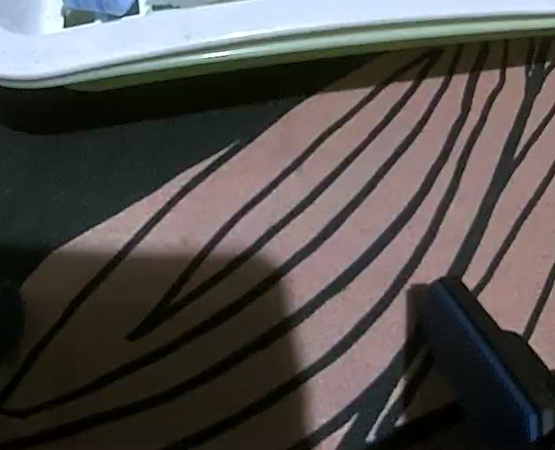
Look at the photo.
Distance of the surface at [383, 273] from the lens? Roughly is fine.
0.13 m
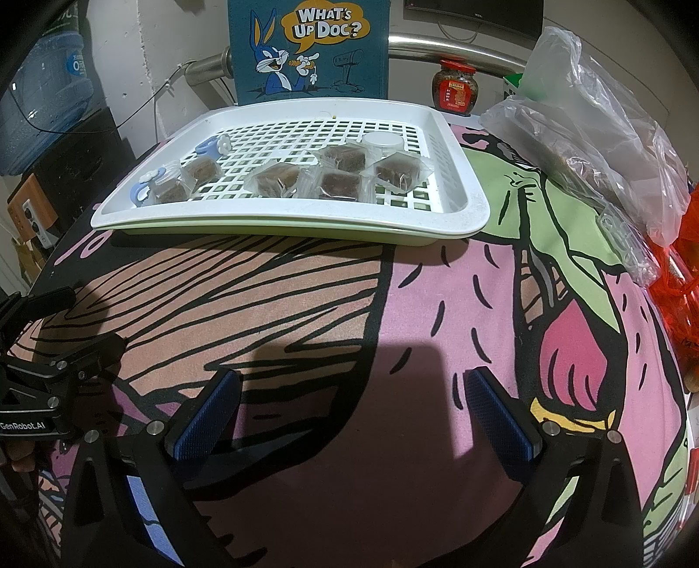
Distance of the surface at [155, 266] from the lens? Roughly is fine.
0.16 m
